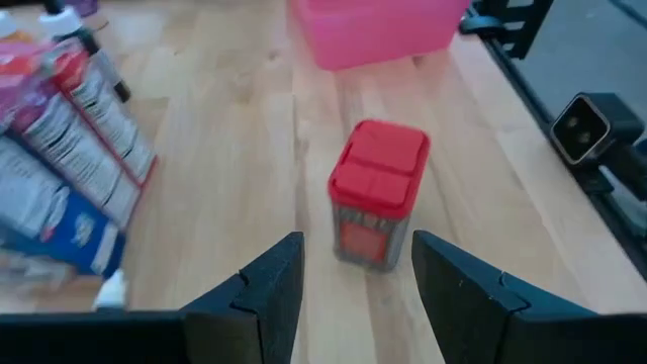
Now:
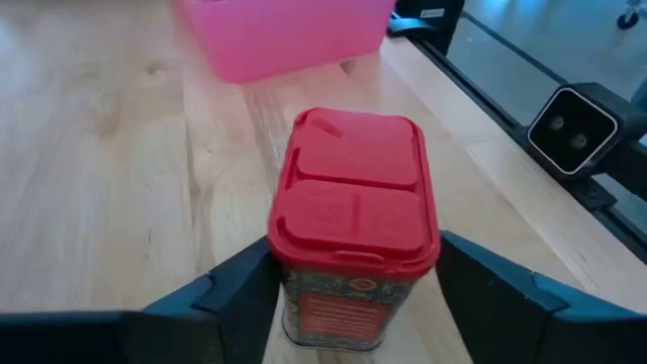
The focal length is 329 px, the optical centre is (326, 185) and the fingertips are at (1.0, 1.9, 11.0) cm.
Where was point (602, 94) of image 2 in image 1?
[608, 102]
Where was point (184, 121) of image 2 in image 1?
[292, 96]
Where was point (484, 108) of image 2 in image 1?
[526, 104]
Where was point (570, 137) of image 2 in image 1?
[579, 134]
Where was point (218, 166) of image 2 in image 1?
[313, 129]
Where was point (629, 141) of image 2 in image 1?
[621, 142]
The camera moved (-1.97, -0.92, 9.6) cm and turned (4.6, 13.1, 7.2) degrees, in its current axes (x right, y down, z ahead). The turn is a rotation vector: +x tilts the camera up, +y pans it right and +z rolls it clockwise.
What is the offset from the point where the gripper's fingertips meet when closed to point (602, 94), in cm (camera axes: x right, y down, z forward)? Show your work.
In image 1: (608, 102)
Lens distortion: small
Corrected for the turn = (608, 102) rotated by (-4.6, -13.1, -7.2) degrees = (485, 114)
Parallax in x = 485 - 602 = -117 px
Pixels from centre = 485 - 326 = 159 px
Depth = (focal length * move right - pixels from centre * move ahead) / parallax = (329 * (-1.97) - 159 * 9.6) / (-117) = (-648.13 - 1526.4) / (-117) = -2174.53 / (-117) = 18.6 cm
Right of the camera: about 15.8 cm
Down from the camera: about -5.2 cm
From the fingertips = (right, down, depth) - fingertips = (15.8, -5.2, 18.6) - (1.0, 1.9, 11.0) = (14.8, -7.1, 7.6) cm
Between the fingers? no
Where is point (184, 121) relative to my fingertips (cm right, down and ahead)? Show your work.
In image 1: (292, 96)
Lens distortion: small, but the point shifts too little to triangulate reliably
Depth: about 23.8 cm
Right of the camera = (x - centre x) * depth / focal length = (184 - 326) * 23.8 / 329 = -10.3 cm
Down from the camera = (y - centre y) * depth / focal length = (121 - 185) * 23.8 / 329 = -4.6 cm
From the fingertips = (right, down, depth) - fingertips = (-10.3, -4.6, 23.8) - (1.0, 1.9, 11.0) = (-11.3, -6.5, 12.8) cm
Between the fingers? no
